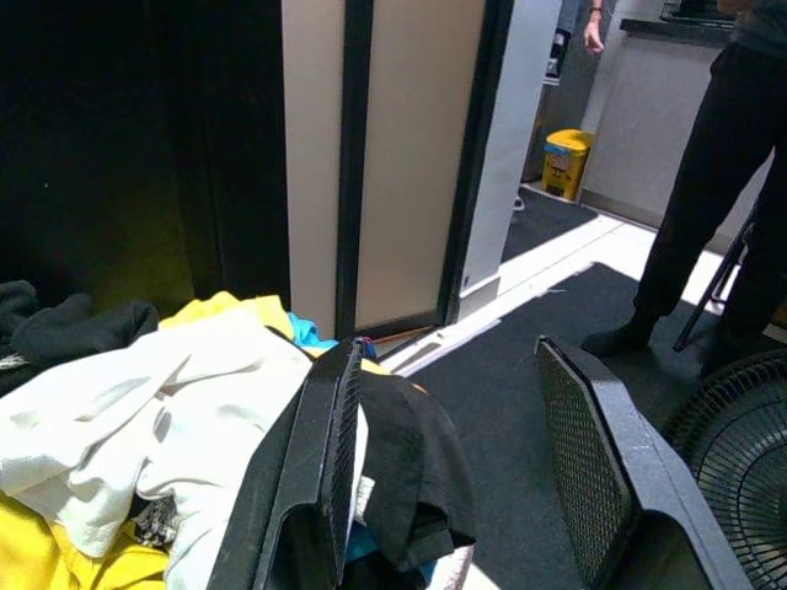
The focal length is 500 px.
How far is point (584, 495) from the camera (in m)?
0.084
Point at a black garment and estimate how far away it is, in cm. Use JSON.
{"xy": [51, 337], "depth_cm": 31.1}
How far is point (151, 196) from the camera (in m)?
0.444
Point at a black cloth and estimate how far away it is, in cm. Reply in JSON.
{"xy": [419, 516], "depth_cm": 30.2}
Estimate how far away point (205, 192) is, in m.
0.484
